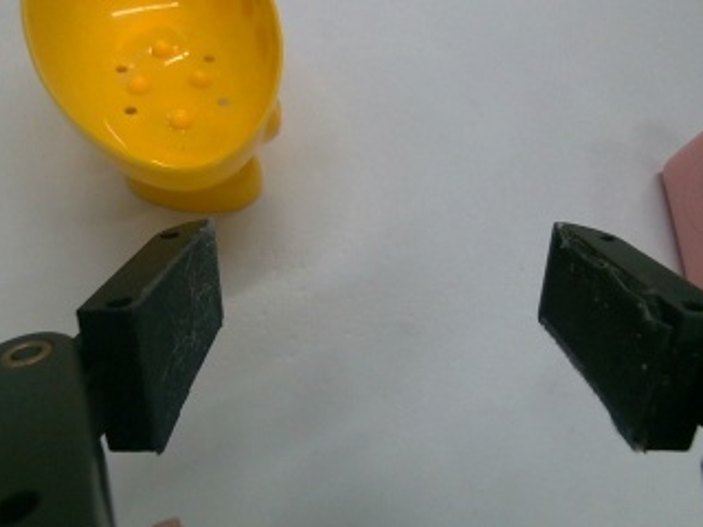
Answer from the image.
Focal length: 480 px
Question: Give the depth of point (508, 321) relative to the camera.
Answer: 18.2 cm

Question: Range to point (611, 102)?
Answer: 26.1 cm

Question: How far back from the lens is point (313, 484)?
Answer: 14.2 cm

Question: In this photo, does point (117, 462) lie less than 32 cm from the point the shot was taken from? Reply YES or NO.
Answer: YES

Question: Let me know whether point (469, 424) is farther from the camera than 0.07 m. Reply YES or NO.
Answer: YES

